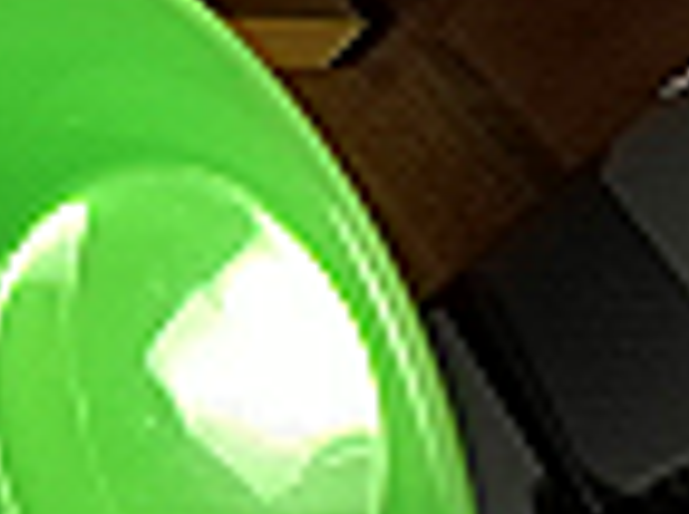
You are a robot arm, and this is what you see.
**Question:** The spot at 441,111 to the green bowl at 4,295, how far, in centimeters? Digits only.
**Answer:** 91.2

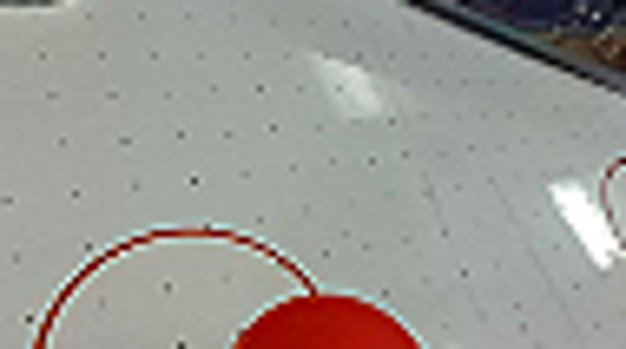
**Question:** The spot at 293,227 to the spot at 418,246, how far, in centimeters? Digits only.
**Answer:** 7.1

